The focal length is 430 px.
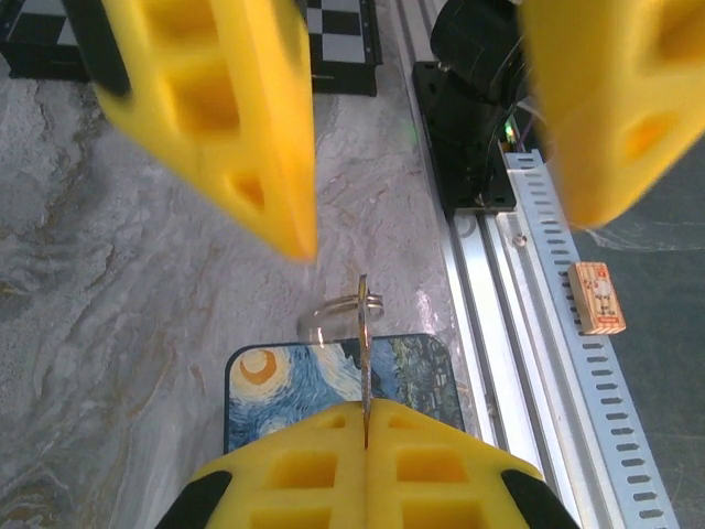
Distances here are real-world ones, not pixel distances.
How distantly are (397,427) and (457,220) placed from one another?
0.335 metres

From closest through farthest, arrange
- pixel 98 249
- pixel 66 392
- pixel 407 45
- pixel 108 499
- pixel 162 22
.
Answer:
pixel 162 22
pixel 108 499
pixel 66 392
pixel 98 249
pixel 407 45

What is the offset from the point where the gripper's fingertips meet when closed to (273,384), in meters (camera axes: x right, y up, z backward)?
(-0.047, -0.030, -0.142)

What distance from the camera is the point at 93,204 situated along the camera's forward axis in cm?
35.8

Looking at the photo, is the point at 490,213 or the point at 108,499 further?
the point at 490,213

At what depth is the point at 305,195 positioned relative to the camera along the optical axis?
79mm

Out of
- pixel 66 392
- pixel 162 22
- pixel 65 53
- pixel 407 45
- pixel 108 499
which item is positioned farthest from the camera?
pixel 407 45

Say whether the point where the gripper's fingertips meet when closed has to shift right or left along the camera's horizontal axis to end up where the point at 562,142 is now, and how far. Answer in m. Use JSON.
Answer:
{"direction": "right", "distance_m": 0.035}

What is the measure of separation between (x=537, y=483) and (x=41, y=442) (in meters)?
0.324

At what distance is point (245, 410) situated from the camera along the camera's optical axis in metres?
0.227

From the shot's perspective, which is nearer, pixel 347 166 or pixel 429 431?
pixel 429 431

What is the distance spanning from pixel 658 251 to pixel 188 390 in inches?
16.75

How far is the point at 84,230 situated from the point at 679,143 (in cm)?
39.1

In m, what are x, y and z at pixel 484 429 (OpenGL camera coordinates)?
(0.091, -0.119, -0.311)

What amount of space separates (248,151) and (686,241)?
48.1 cm

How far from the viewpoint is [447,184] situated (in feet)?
1.316

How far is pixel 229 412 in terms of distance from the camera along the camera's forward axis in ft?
0.741

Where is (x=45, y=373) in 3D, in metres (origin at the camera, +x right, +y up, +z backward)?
(-0.215, -0.074, -0.294)

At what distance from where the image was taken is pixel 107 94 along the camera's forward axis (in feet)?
0.209

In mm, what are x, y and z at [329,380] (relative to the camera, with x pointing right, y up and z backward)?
(-15, -64, -239)

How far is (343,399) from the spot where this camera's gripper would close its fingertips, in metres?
0.148

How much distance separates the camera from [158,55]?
0.198ft

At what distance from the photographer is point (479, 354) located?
337 millimetres

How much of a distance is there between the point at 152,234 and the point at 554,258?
1.139 ft

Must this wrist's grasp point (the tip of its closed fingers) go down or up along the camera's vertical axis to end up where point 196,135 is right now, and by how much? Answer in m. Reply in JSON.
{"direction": "up", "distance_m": 0.055}

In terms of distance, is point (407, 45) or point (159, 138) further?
point (407, 45)

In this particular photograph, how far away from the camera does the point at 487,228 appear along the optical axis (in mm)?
394
